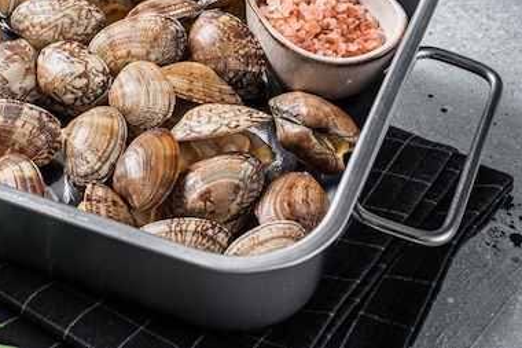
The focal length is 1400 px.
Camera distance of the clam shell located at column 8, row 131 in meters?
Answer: approx. 0.561 meters
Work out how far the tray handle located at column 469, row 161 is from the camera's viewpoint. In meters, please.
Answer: approx. 0.539 meters
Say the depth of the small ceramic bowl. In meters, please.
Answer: approx. 0.585 meters
